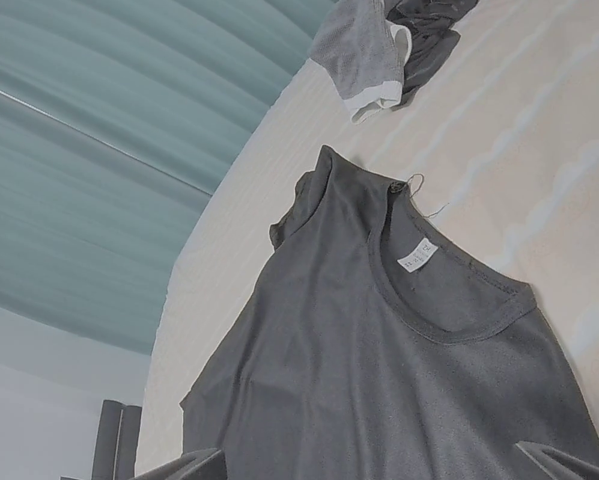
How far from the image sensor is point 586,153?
0.500ft

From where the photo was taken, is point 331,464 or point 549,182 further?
point 331,464

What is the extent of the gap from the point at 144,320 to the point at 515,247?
8.696ft

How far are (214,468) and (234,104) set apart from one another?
1.710 metres

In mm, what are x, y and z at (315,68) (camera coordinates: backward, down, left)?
(-959, -546, -34)

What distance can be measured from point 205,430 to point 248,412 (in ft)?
0.497

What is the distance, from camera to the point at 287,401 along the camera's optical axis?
30.0cm

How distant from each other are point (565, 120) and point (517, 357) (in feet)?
0.588

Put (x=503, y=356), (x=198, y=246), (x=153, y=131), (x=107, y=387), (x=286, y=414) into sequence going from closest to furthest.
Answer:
(x=503, y=356), (x=286, y=414), (x=198, y=246), (x=153, y=131), (x=107, y=387)

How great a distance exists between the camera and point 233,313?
0.553 meters

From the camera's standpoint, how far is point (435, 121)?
12.18 inches

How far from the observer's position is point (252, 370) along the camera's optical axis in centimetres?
38.6

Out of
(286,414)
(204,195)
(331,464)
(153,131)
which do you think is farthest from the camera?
(204,195)

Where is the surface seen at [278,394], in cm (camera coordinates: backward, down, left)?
(-31.8, 16.7, 2.8)

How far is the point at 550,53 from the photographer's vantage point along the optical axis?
0.693 ft

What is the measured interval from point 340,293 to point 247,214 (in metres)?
0.501

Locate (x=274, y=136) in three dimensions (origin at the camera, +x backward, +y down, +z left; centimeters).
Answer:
(-93.1, -30.7, 7.7)

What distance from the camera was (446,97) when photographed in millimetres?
314

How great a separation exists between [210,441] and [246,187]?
67.6cm

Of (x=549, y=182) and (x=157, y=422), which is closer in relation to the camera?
(x=549, y=182)

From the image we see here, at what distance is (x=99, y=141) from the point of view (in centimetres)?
156.1

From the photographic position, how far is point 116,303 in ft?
7.231

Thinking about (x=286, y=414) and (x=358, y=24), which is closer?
(x=286, y=414)
